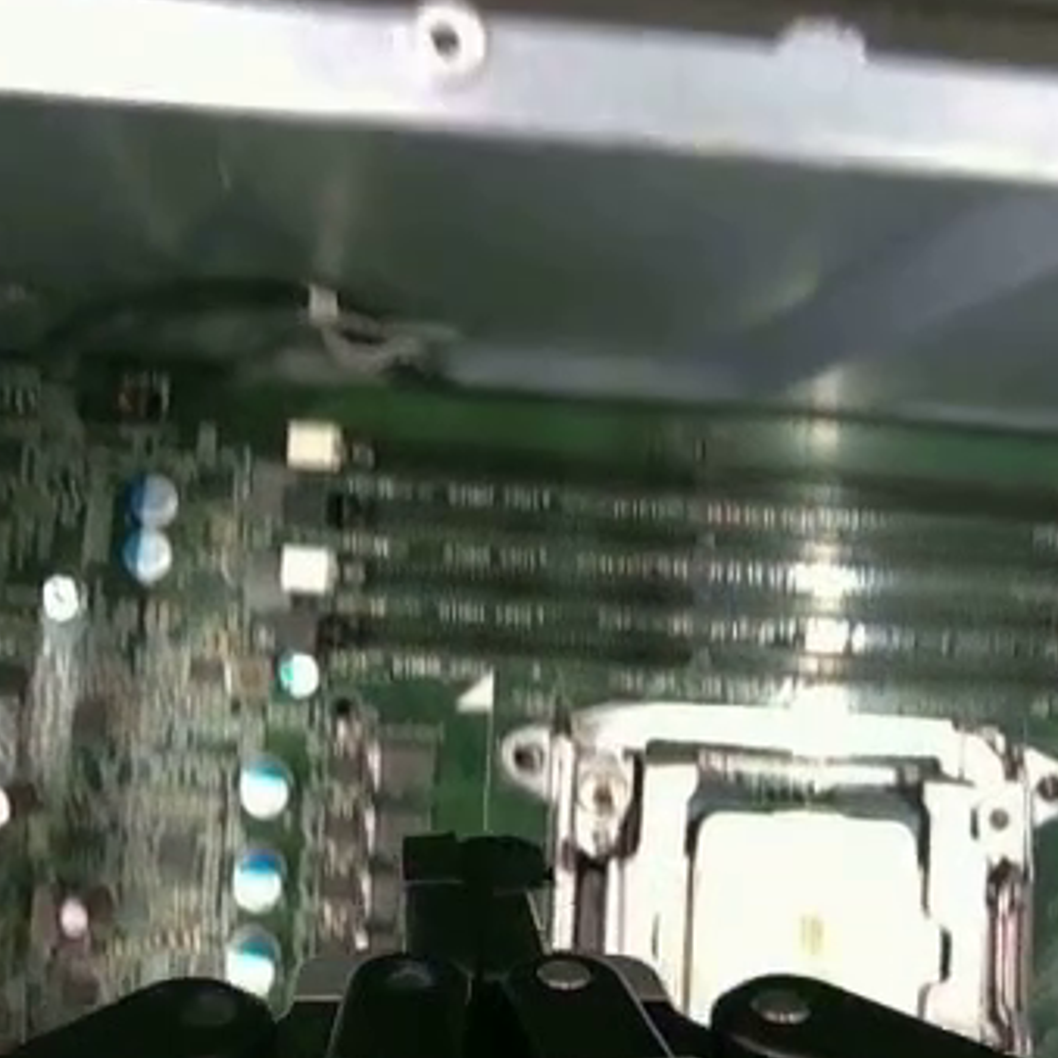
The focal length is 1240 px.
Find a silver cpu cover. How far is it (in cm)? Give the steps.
Location: (738, 844)
Opposite edges: (556, 842), (1028, 889)
Apparent size = √((1028 − 556)² + (889 − 842)²) = 474 px
True size ≈ 8.2 cm
Distance = focal length × true size ÷ apparent size = 1240 × 8.2 ÷ 474 = 21.5 cm
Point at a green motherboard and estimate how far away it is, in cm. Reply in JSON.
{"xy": [313, 625], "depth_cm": 19.8}
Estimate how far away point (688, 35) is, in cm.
7.5
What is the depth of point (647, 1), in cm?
7.5
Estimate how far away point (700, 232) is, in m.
0.14
